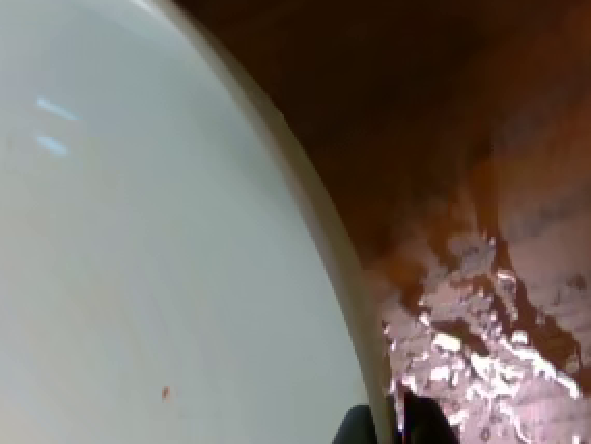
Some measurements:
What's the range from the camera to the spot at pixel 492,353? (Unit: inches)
7.3

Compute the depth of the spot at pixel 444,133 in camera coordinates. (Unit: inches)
6.7

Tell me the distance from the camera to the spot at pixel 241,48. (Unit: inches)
7.3

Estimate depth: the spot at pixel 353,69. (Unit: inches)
6.9

